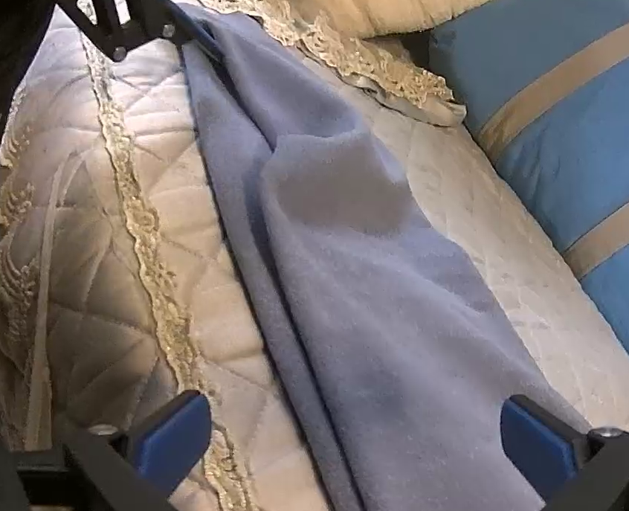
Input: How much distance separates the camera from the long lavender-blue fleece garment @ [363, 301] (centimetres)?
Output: 24.0 cm
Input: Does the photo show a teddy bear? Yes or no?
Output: no
